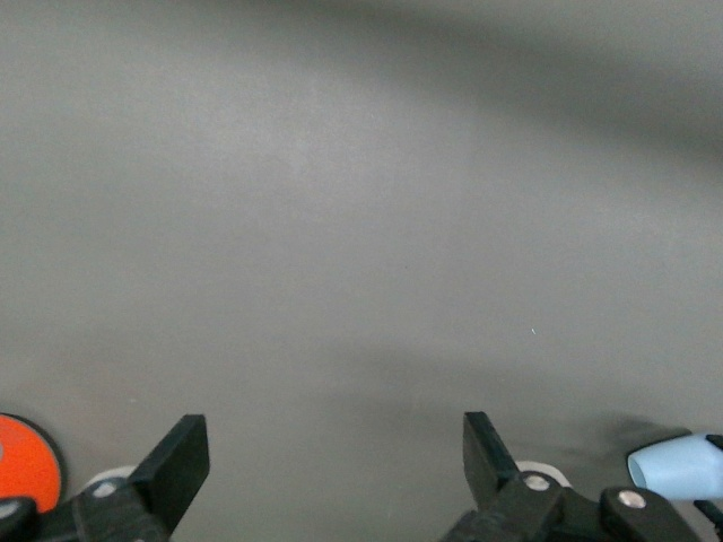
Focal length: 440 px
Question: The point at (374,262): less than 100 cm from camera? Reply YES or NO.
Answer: YES

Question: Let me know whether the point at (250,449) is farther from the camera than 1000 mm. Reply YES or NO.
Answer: NO

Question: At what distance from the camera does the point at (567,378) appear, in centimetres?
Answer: About 59.3 cm.

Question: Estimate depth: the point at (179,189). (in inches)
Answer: 22.3 in, roughly.

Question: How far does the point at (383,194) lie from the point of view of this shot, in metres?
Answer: The camera is 0.568 m from the point at (383,194).

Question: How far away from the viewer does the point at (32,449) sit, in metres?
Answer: Depth: 0.577 m.

